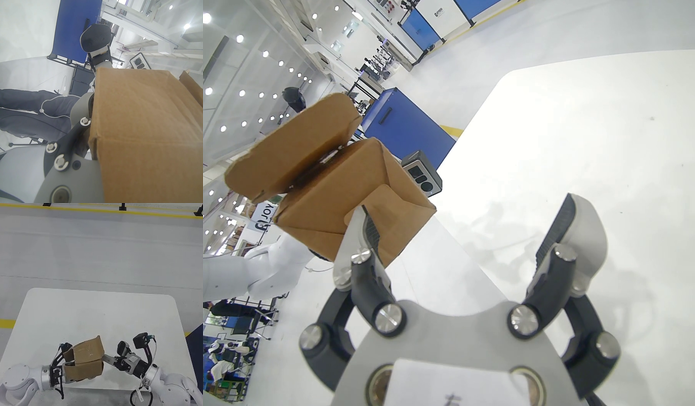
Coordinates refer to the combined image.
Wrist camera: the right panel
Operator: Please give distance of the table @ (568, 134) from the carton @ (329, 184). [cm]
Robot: about 46.4 cm
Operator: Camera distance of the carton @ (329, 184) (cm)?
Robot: about 11.7 cm
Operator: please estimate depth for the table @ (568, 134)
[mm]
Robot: about 413 mm
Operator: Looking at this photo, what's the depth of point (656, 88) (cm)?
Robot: about 33.1 cm
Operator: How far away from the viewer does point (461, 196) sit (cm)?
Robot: about 54.5 cm
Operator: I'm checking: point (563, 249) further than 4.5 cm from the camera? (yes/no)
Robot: yes
